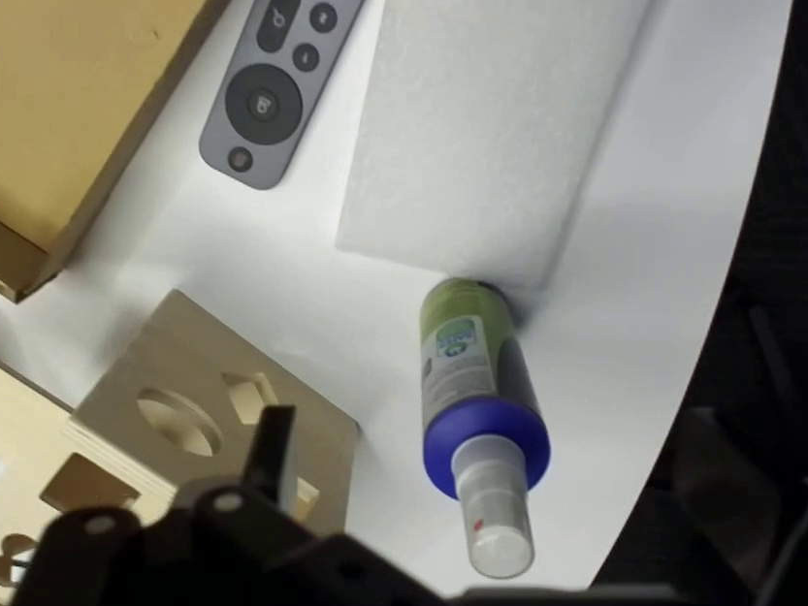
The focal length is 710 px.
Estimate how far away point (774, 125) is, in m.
1.060
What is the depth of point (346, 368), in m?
0.428
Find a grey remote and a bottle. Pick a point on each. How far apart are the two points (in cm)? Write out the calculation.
Grey remote: at (294, 34), depth ~ 33.8 cm
Bottle: at (484, 431), depth ~ 27.6 cm
Difference in the image plane ~ 19.8 cm
Depth difference = 33.8 - 27.6 = 6.2 cm
Total distance = sqrt(difference in the image plane**2 + depth difference**2) = sqrt(19.8**2 + 6.2**2) = 20.7 cm
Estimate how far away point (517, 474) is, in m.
0.259
